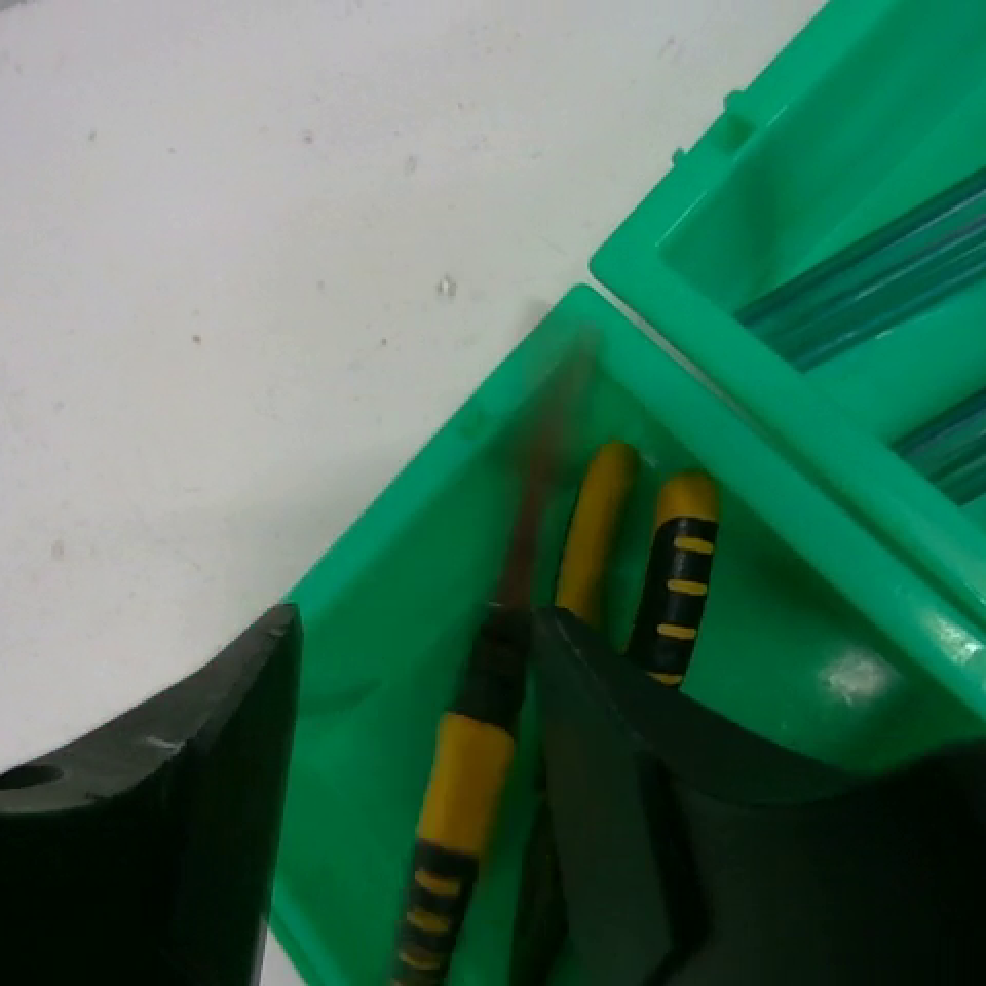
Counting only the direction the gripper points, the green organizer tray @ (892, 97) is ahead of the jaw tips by 9.5 cm.
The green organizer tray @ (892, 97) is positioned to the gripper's right.
